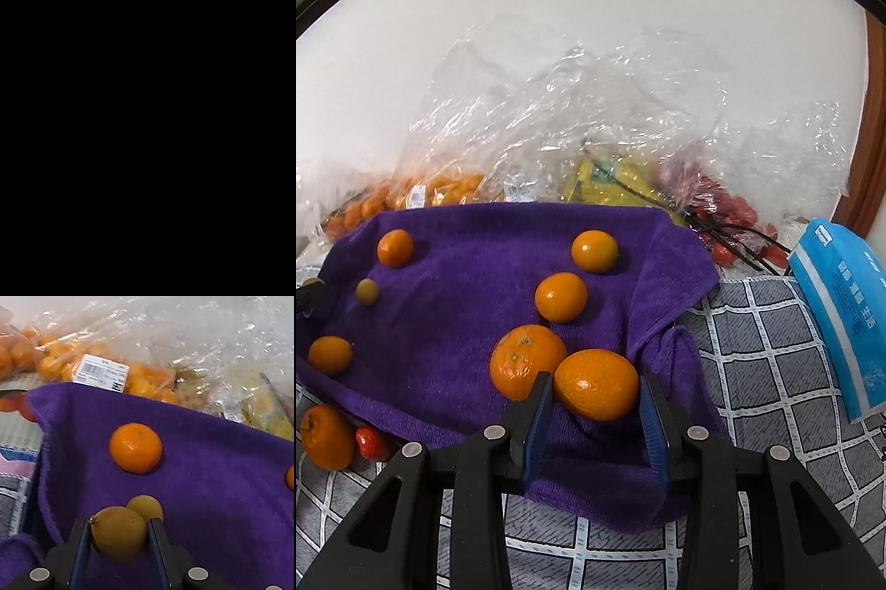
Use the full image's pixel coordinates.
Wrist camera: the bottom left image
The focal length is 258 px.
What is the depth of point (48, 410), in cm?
18.2
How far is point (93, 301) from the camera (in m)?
0.241
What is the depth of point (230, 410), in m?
0.273
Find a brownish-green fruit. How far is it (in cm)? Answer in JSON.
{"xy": [118, 532], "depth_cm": 10.9}
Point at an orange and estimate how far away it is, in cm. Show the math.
Pixel: (134, 448)
Edges: (109, 443), (162, 453)
Size in the image = √((162 - 109)² + (453 - 443)²) = 54 px
Actual size ≈ 4.2 cm
Depth = focal length × actual size / size in the image = 258 × 4.2 / 54 = 20.1 cm
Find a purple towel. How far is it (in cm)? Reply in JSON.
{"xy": [226, 487], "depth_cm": 22.5}
